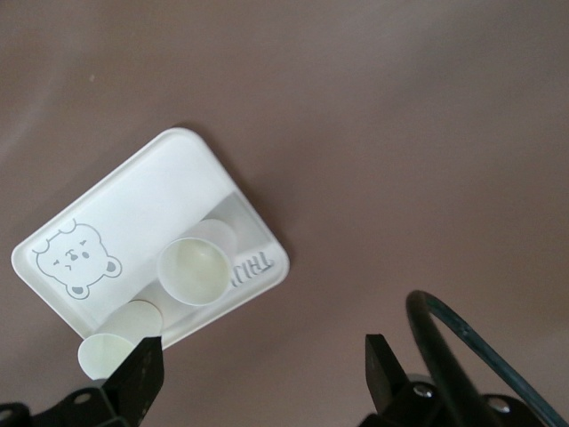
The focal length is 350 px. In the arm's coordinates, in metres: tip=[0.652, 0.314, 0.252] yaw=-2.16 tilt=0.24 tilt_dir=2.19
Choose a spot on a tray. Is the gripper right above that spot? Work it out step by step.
Tray: pixel (90, 261)
Going straight down, the gripper lands at: (292, 196)
Error right in the picture ≈ -0.256 m
Error up in the picture ≈ -0.086 m
Picture right, in the arm's axes = (cos(yaw), sin(yaw)) = (cos(-2.16), sin(-2.16)) = (-0.556, -0.831)
Picture up, in the arm's axes = (-sin(yaw), cos(yaw)) = (0.831, -0.556)
Move = error right × picture right + error up × picture up = -0.256 × (-0.556, -0.831) + (-0.086) × (0.831, -0.556) = (0.071, 0.261) m
Target = tip + move = (0.652, 0.314) + (0.071, 0.261) = (0.723, 0.575) m
Distance to move = √(0.071² + 0.261²) = 0.270 m
Lined up (within 0.02 m)? 0.270 ≥ 0.02, so no
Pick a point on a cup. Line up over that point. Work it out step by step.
Cup: pixel (103, 350)
Going straight down, the gripper lands at: (292, 196)
Error right in the picture ≈ -0.213 m
Error up in the picture ≈ -0.163 m
Picture right, in the arm's axes = (cos(yaw), sin(yaw)) = (cos(-2.16), sin(-2.16)) = (-0.556, -0.831)
Picture up, in the arm's axes = (-sin(yaw), cos(yaw)) = (0.831, -0.556)
Move = error right × picture right + error up × picture up = -0.213 × (-0.556, -0.831) + (-0.163) × (0.831, -0.556) = (-0.017, 0.268) m
Target = tip + move = (0.652, 0.314) + (-0.017, 0.268) = (0.635, 0.582) m
Distance to move = √((-0.017)² + 0.268²) = 0.269 m
Already lined up (within 0.02 m)? 0.269 ≥ 0.02, so no
